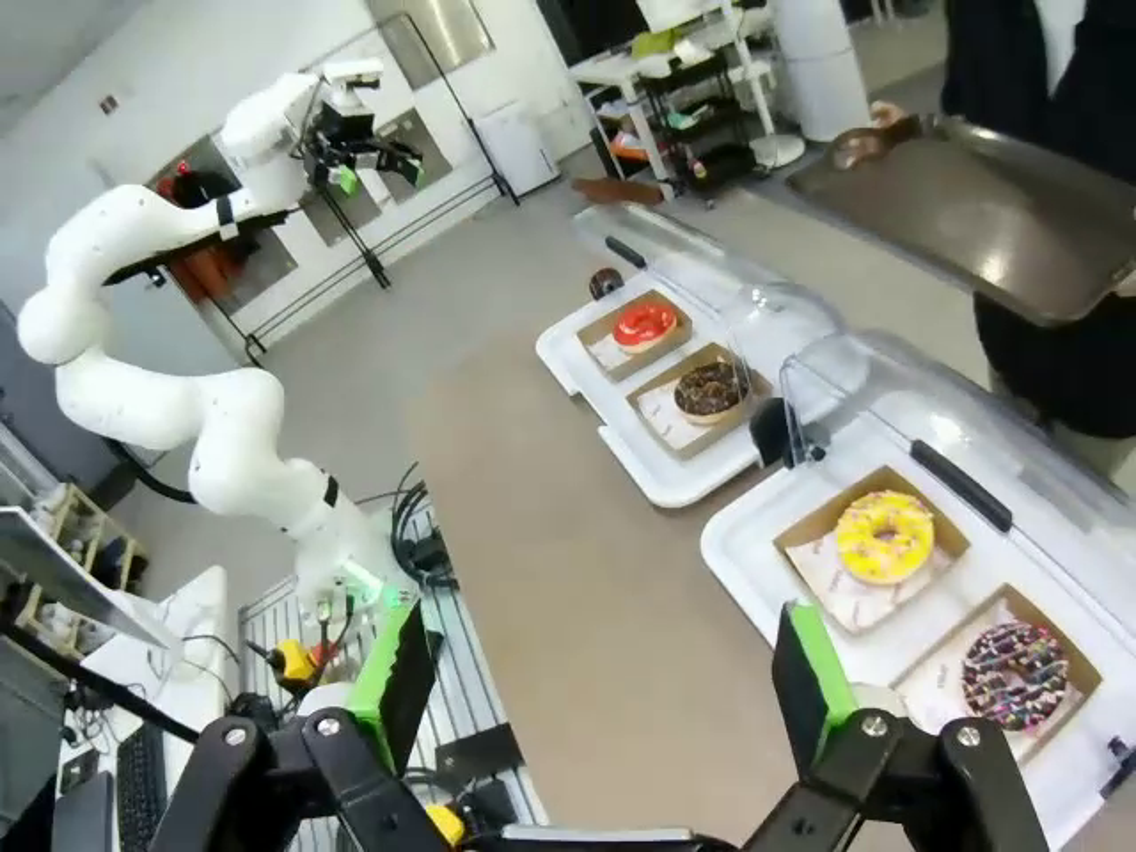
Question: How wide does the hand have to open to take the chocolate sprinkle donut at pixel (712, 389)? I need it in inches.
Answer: 3.4 inches

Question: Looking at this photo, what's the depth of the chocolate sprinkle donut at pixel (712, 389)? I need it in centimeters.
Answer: 75.7 centimeters

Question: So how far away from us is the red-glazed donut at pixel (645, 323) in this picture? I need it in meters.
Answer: 0.908 meters

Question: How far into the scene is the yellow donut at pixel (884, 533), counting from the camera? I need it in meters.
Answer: 0.554 meters

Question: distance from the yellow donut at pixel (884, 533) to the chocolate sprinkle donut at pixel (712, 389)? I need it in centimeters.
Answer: 28.0 centimeters

